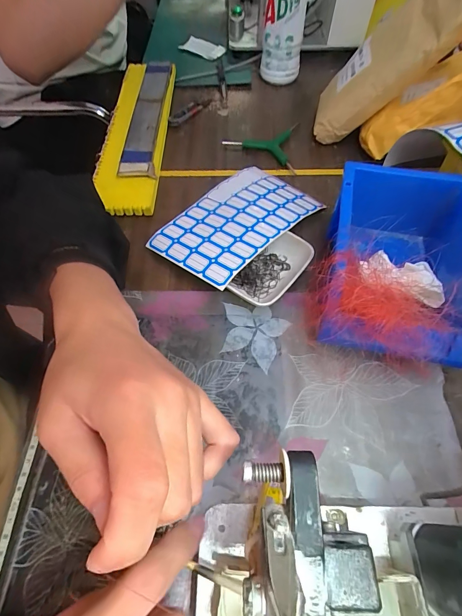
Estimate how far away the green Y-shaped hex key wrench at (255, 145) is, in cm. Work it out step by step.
Opposite edges: (222, 141), (294, 172)
True size across the line of sight ≈ 11.3 cm
Size in pixels = √((294 − 222)² + (172 − 141)²) = 78 px
Focal length ≈ 330 px
Distance from the camera = focal length × true size / size in pixels = 330 × 11.3 / 78 = 47.8 cm
